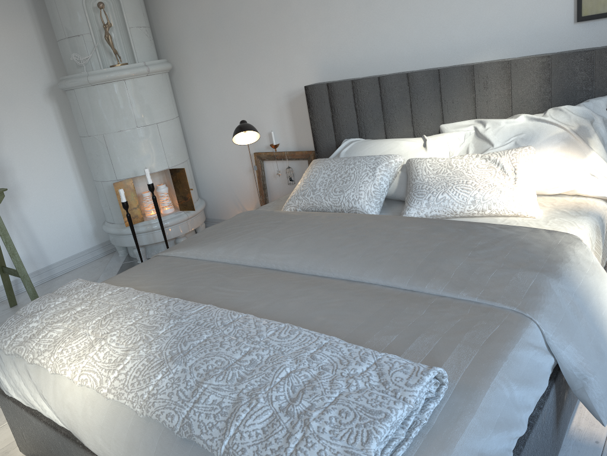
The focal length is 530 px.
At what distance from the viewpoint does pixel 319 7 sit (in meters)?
3.00

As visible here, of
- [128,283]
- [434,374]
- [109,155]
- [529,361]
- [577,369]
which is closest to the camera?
[434,374]

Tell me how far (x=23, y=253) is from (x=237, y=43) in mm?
2099

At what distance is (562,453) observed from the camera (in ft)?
5.14

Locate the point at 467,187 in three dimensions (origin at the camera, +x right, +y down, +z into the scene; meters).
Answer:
(0.62, -0.19, 2.00)

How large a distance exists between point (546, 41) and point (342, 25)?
3.60ft

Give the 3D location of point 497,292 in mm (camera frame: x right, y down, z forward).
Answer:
(521, 147, 1411)

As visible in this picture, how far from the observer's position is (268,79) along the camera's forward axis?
3.42 meters

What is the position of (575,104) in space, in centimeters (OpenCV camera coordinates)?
(116, -56, 223)

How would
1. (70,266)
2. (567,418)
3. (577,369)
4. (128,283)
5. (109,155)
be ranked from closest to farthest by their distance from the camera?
(577,369), (567,418), (128,283), (109,155), (70,266)

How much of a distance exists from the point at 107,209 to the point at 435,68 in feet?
7.99

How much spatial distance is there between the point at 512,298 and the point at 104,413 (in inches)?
42.6

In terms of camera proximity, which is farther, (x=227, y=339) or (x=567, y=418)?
(x=567, y=418)

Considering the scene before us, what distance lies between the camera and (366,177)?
2.28 m

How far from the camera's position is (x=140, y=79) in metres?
3.46

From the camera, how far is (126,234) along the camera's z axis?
12.1 feet

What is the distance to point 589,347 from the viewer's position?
1.37 meters

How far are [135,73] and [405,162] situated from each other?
1.99m

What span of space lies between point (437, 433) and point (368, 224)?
39.5 inches

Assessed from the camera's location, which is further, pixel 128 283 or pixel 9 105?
pixel 9 105

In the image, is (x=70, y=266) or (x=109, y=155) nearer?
(x=109, y=155)

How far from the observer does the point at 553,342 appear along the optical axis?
132cm

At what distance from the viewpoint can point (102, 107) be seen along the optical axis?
343cm
